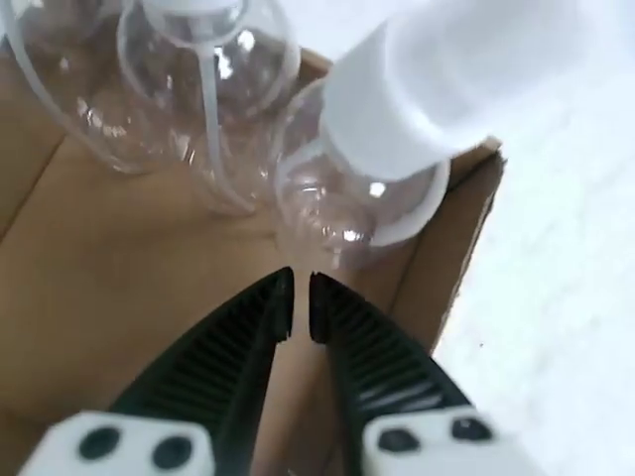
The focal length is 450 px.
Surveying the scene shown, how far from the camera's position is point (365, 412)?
84 millimetres

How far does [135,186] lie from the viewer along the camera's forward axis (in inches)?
7.48

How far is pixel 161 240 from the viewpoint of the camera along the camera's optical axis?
0.612 feet

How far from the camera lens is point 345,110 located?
0.078 metres

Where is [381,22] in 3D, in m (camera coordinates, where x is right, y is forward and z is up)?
(0.026, 0.222, 0.107)

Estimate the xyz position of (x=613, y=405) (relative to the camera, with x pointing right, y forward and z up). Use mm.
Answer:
(116, 182, -68)

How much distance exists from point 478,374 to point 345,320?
0.094 metres

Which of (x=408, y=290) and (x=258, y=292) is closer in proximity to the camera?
(x=258, y=292)

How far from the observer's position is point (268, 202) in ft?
0.633

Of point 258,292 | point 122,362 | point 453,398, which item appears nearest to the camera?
point 453,398

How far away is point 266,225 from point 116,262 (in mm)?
62

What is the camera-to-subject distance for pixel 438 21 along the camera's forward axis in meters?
0.061

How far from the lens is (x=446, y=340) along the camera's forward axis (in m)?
0.184

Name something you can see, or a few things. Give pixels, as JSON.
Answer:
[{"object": "corner bottle", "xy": [337, 198]}]

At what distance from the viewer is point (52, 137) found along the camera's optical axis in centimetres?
17.7

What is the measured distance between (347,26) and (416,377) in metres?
0.184

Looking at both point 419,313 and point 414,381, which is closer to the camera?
point 414,381

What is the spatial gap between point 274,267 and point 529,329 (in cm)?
11.0
